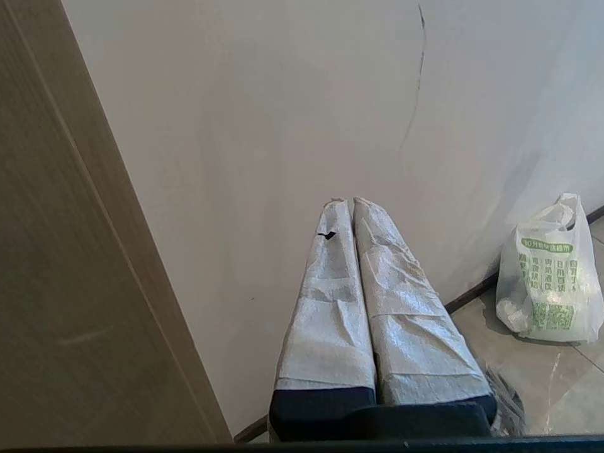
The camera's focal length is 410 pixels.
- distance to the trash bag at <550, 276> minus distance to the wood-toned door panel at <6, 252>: 765 mm.
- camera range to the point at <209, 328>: 571 mm.
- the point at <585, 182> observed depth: 1055 mm.
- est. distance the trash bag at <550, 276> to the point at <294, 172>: 781 mm.
